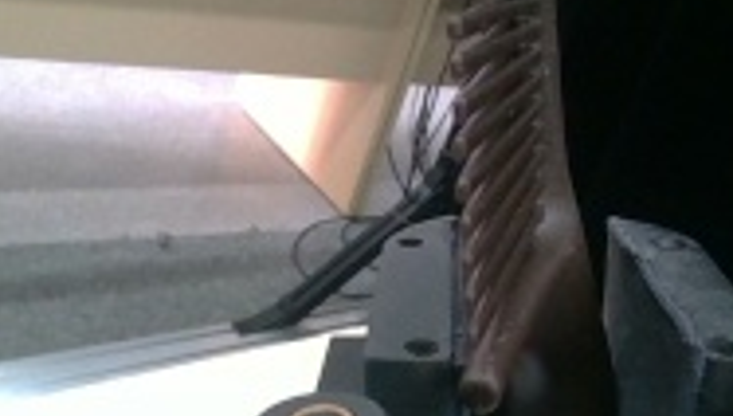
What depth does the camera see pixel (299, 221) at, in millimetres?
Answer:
Close to 1919 mm.
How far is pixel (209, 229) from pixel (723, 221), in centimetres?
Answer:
It comes to 102.8 cm.
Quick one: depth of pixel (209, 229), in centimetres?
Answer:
It's about 178.4 cm away.
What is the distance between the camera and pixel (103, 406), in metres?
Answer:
Looks like 0.380 m.
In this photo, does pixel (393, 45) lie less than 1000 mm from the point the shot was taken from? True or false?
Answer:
False.
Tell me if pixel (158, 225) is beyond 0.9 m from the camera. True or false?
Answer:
True.
